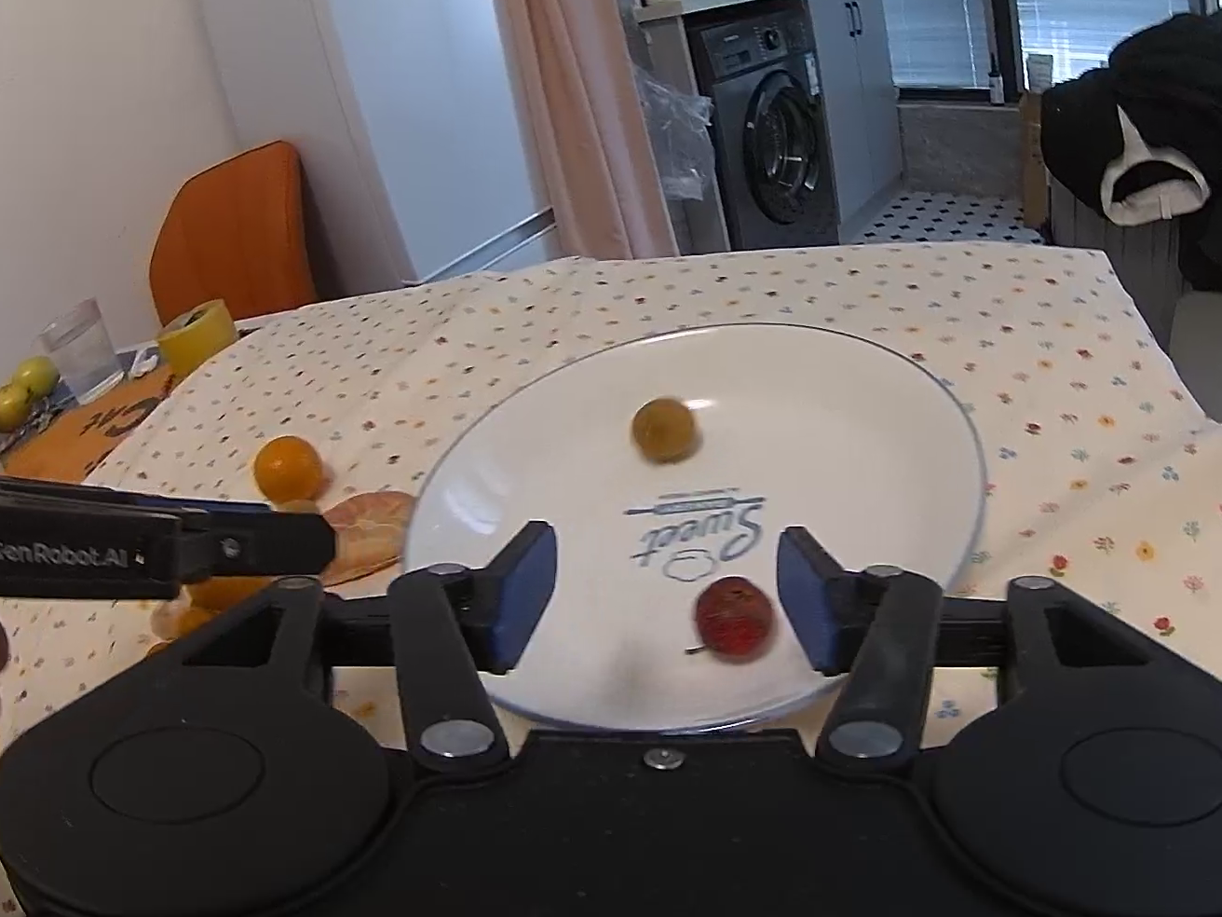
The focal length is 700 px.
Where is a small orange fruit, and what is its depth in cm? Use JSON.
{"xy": [289, 470], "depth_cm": 32.1}
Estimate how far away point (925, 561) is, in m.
0.193
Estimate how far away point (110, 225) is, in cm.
102.8
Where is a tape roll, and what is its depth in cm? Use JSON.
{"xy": [206, 331], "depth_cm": 53.6}
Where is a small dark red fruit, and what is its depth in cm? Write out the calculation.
Pixel: (734, 612)
Opposite edges: (695, 618), (773, 618)
Span in pixels = 773 - 695 = 78 px
Real span ≈ 2.4 cm
Distance = focal length * real span / span in pixels = 700 * 2.4 / 78 = 21.5 cm
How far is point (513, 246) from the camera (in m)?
1.212
